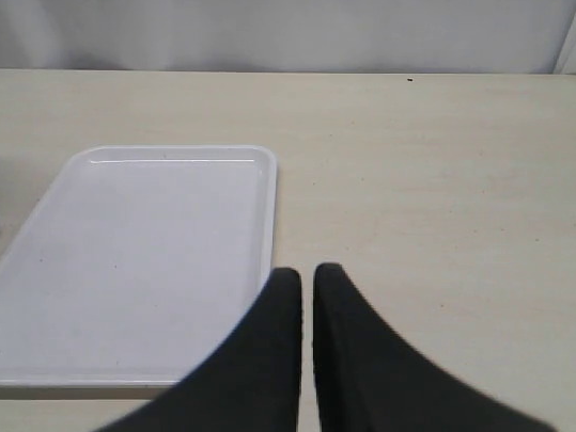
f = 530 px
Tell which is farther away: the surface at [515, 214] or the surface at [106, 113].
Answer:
the surface at [106, 113]
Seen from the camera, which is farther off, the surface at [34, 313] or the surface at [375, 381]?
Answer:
the surface at [34, 313]
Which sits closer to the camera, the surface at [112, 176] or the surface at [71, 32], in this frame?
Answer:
the surface at [112, 176]
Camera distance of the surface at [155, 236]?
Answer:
about 0.426m
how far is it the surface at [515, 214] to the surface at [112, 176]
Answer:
about 0.359m
